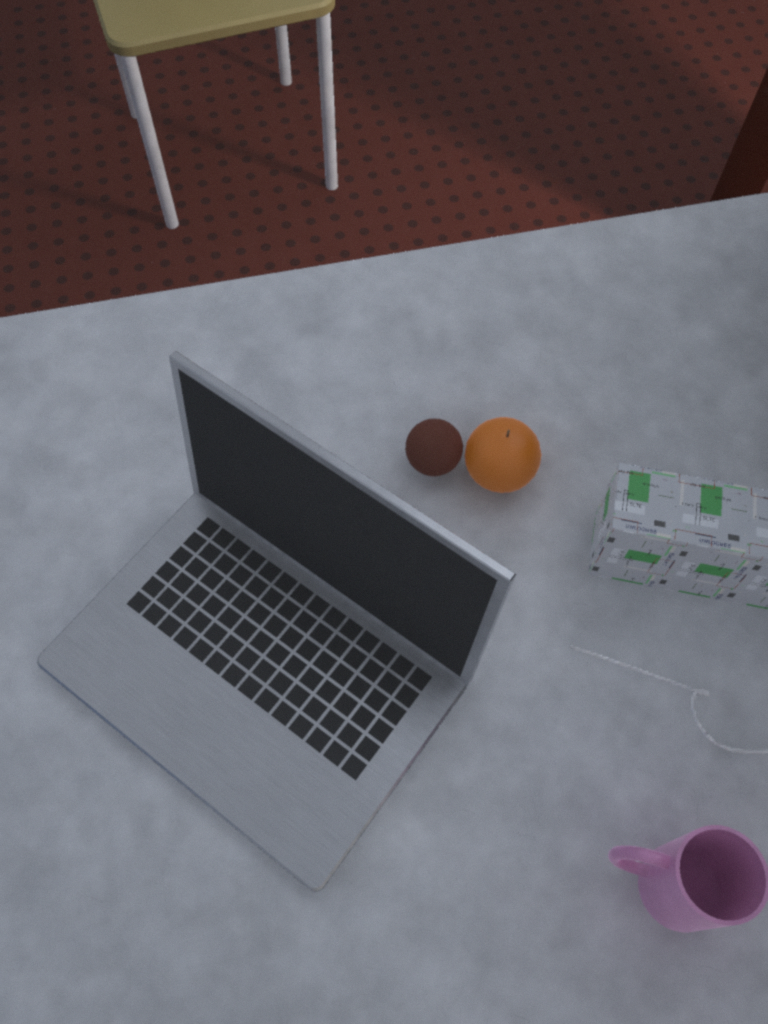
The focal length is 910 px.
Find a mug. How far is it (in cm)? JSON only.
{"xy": [706, 876], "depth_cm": 73.8}
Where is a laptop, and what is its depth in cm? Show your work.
Position in the image: (282, 633)
Endpoints: (138, 551), (427, 741)
Size in the image = sqrt((427 - 138)^2 + (741 - 551)^2) = 346 px
Physical size: about 32.0 cm
Distance from the camera = focal length * physical size / size in the image = 910 * 32.0 / 346 = 84.2 cm
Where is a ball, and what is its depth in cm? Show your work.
Position in the image: (434, 447)
Endpoints: (413, 427), (454, 467)
Size in the image = sqrt((454 - 413)^2 + (467 - 427)^2) = 57 px
Physical size: about 5.5 cm
Distance from the camera = focal length * physical size / size in the image = 910 * 5.5 / 57 = 87.8 cm
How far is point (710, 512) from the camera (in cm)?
78.4
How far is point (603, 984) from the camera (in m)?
0.706
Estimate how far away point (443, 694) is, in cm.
79.7
